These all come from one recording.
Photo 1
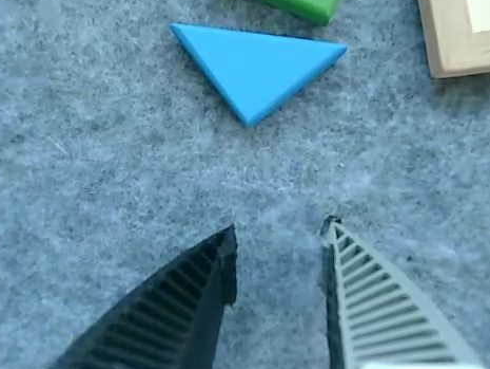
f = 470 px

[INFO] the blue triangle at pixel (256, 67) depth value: 12 cm
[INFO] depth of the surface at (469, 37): 12 cm
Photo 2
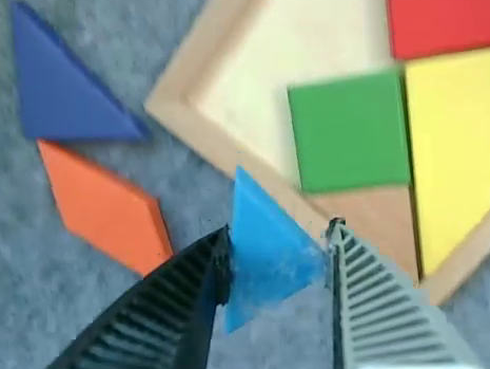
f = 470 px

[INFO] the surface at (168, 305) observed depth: 10 cm
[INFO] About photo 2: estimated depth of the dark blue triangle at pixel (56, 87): 17 cm
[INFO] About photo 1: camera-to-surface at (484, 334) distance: 12 cm
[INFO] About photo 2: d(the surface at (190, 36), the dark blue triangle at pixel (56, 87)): 5 cm
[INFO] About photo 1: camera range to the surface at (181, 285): 10 cm
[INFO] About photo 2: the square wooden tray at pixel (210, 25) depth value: 16 cm
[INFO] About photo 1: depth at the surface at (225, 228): 12 cm
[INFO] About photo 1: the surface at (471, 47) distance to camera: 12 cm
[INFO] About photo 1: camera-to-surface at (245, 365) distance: 13 cm
